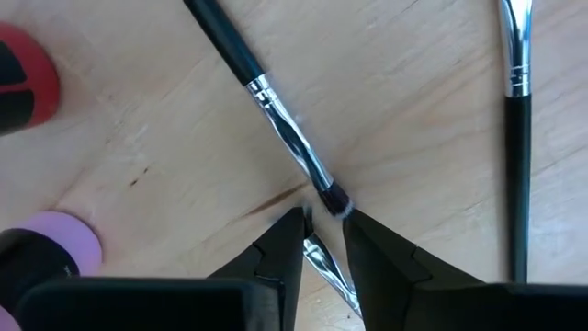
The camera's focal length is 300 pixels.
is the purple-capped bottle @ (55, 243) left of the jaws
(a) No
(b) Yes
b
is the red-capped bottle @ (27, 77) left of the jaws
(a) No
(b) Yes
b
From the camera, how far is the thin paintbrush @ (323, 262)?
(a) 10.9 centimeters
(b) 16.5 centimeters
a
